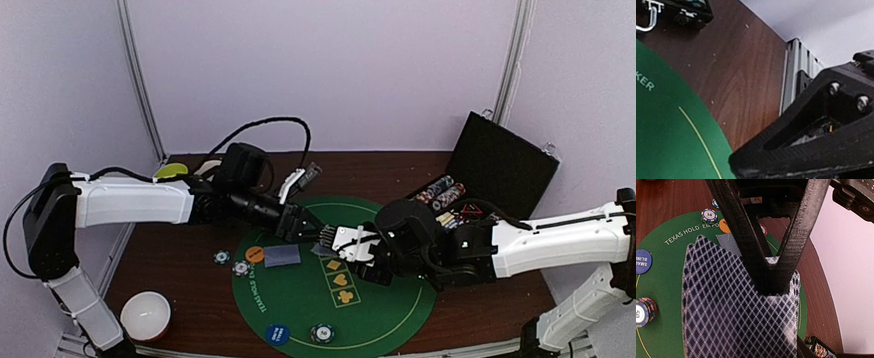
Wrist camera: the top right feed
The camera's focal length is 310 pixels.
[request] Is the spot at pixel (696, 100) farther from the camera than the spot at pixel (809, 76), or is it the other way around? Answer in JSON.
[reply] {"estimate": "spot at pixel (809, 76)"}
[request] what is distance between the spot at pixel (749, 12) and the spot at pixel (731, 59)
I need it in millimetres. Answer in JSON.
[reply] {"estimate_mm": 174}
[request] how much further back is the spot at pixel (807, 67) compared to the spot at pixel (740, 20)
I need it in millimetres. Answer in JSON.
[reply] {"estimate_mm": 108}
